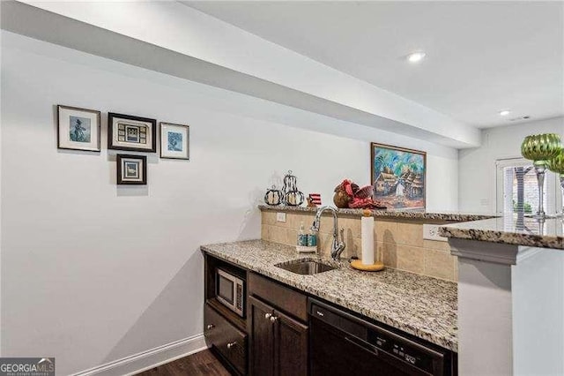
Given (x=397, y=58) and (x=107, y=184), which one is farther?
(x=397, y=58)

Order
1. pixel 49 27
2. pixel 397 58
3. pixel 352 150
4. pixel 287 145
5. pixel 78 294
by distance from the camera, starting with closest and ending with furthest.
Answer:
1. pixel 49 27
2. pixel 78 294
3. pixel 397 58
4. pixel 287 145
5. pixel 352 150

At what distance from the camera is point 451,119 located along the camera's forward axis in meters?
4.54

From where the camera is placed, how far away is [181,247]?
2336 millimetres

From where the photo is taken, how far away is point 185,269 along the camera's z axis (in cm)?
235

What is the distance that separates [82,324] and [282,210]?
5.46 ft

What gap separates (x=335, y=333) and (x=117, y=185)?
174 cm

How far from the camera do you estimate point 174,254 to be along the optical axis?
2299mm

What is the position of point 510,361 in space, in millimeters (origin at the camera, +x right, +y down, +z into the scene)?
(603, 457, 750)

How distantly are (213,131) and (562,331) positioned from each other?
2.42 metres

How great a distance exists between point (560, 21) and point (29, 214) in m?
3.80

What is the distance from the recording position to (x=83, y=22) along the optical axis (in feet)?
4.98

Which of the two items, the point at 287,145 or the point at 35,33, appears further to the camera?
the point at 287,145

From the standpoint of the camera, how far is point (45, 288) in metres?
1.78

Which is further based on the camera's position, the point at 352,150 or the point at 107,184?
the point at 352,150

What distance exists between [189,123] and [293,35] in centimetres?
108

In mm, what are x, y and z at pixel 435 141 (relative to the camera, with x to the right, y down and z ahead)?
(2614, -786, 4832)

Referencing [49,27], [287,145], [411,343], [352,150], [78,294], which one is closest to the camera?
[411,343]

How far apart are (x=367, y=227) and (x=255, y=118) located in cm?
163

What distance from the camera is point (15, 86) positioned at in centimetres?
169

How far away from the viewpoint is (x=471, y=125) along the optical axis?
5016 millimetres

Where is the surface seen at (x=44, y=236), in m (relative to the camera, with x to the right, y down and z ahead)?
(-1.49, 0.31, 1.78)

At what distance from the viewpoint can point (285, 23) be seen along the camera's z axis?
6.64 ft
